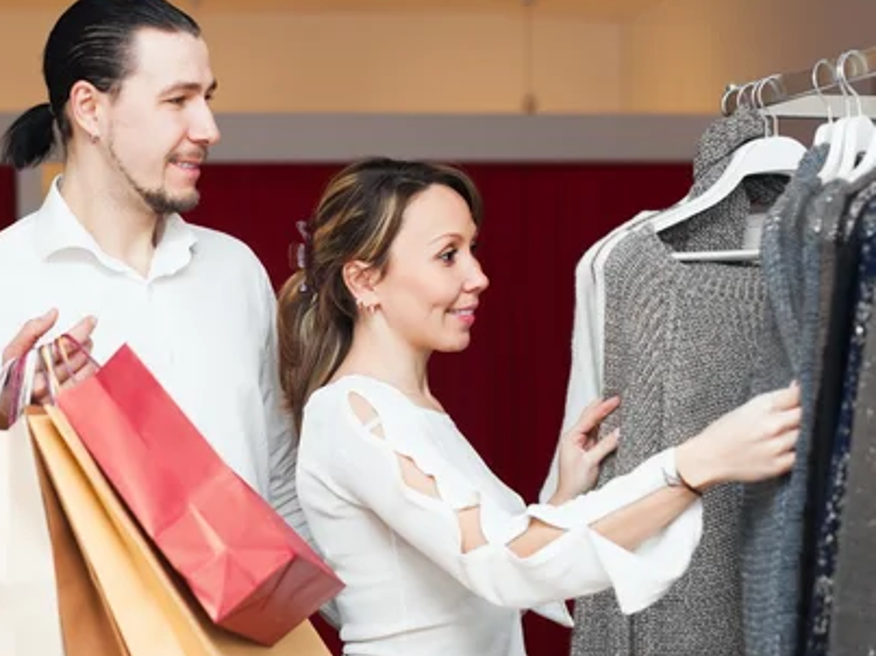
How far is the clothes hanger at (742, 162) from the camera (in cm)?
227.7
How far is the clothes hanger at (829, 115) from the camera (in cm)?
186.5
